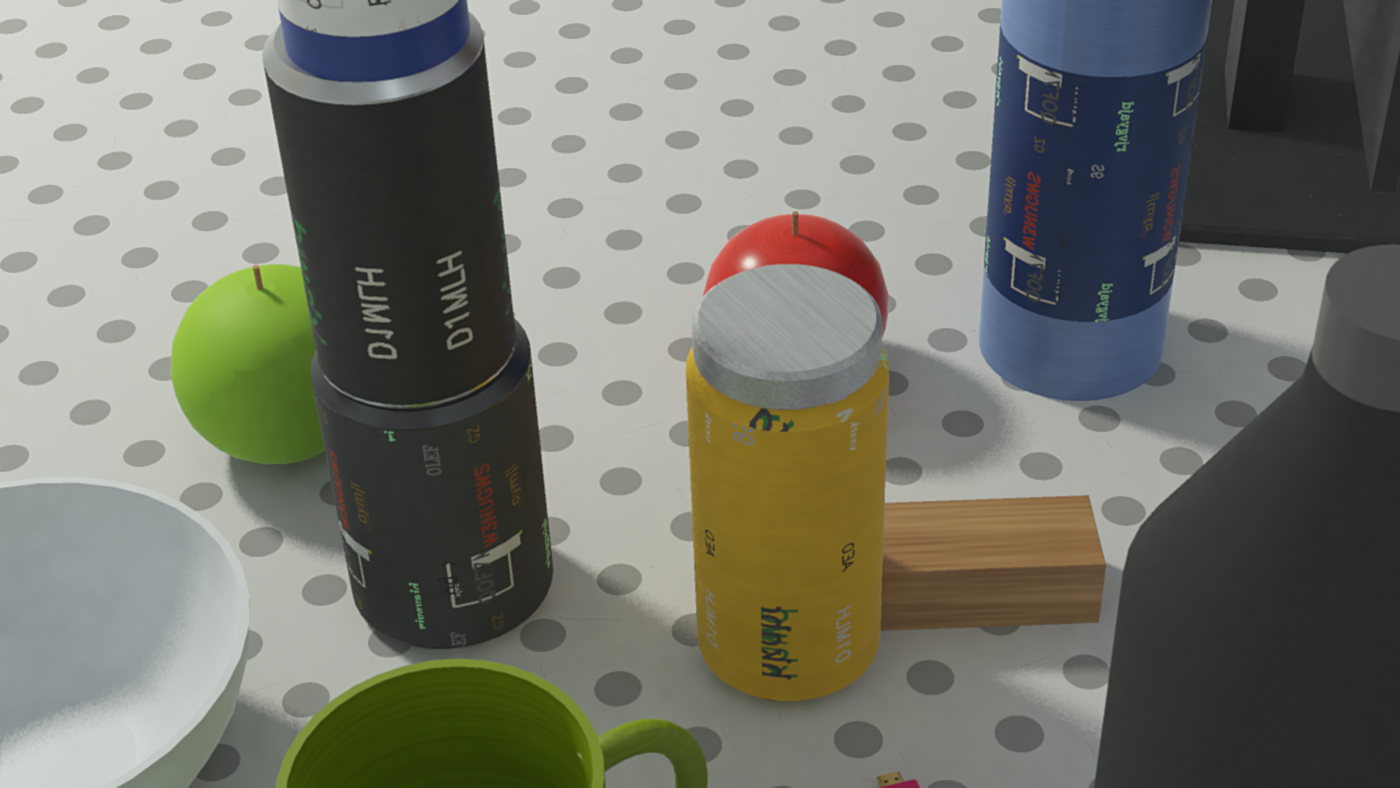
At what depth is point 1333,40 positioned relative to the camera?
1041mm

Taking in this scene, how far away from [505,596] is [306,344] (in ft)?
0.423

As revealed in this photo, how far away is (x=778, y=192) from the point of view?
96.9 cm

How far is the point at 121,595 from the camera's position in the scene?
739 mm

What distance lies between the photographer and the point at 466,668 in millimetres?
609

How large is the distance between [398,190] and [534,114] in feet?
1.352

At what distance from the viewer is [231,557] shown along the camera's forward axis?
2.283 ft

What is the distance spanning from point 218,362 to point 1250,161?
47.5cm

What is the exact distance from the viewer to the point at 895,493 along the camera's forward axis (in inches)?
31.75

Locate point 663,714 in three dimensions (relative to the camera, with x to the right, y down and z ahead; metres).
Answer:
(-0.013, 0.110, 0.722)

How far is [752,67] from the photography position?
3.469ft

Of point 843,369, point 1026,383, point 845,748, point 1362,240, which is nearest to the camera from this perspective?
point 843,369

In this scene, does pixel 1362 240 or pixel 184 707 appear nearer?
pixel 184 707

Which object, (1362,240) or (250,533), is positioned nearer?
(250,533)

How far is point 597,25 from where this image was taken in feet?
3.593

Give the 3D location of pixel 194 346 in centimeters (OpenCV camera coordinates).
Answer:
(-19.0, -1.8, 79.1)

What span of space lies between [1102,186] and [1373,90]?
102mm
